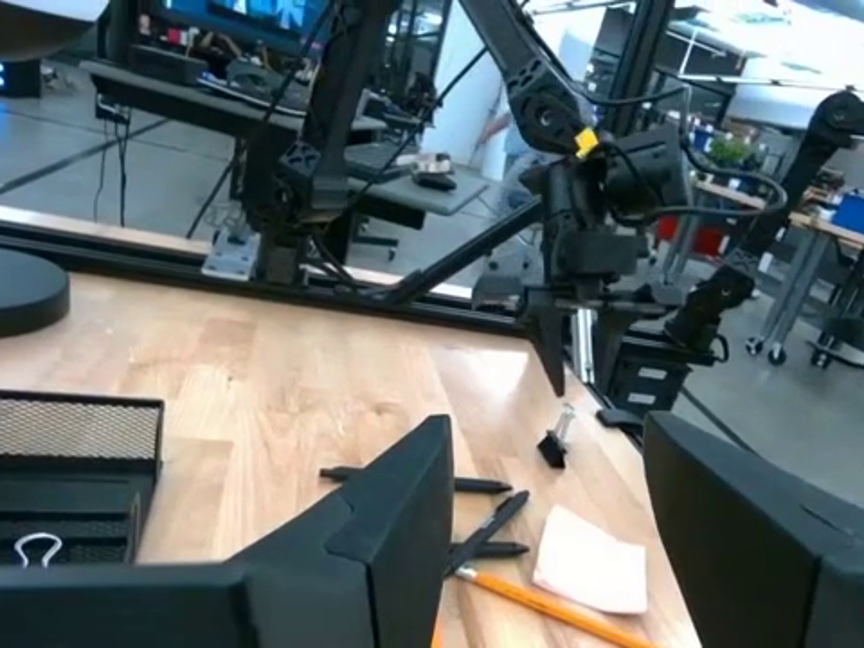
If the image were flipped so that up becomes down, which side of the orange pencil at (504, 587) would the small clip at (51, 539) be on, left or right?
Left
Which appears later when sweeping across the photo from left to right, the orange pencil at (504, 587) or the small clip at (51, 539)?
The orange pencil
